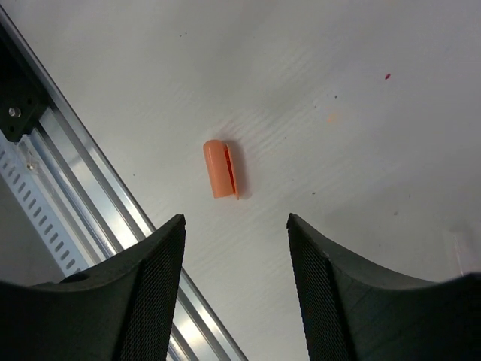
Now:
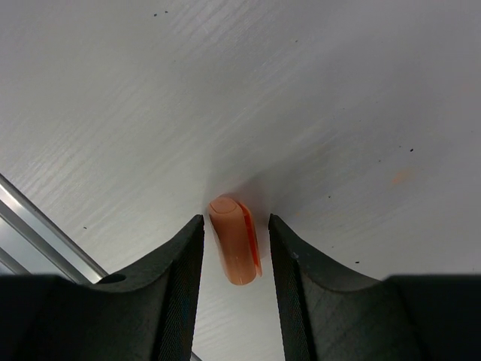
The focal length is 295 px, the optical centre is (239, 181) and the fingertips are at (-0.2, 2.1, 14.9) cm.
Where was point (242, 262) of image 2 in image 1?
[220, 182]
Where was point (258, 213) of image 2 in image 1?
[234, 148]
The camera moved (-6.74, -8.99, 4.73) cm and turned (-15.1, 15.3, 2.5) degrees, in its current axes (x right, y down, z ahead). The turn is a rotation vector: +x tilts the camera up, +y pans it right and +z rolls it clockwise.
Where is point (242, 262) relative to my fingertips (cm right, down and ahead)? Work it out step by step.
Match in image 1: (220, 182)
Lens distortion: small
Without the rotation = (220, 182) rotated by (15.1, -15.3, -2.5) degrees = (133, 103)
Disparity in y = 103 - 262 = -159 px
Pixels from centre = 103 - 181 = -78 px
Depth = (focal length × move down - pixels from centre × move ahead) / disparity = (295 × (-8.99) - (-78) × 4.73) / (-159) = (-2652.05 - (-368.94)) / (-159) = -2283.11 / (-159) = 14.4 cm
Right of the camera = (x - centre x) × depth / focal length = (242 - 239) × 14.4 / 295 = 0.1 cm
Down from the camera = (y - centre y) × depth / focal length = (262 - 181) × 14.4 / 295 = 4.0 cm
From the fingertips = (right, down, depth) - fingertips = (0.1, 4.0, 14.4) - (-0.2, 2.1, 14.9) = (0.3, 1.9, -0.5) cm
Between the fingers? yes
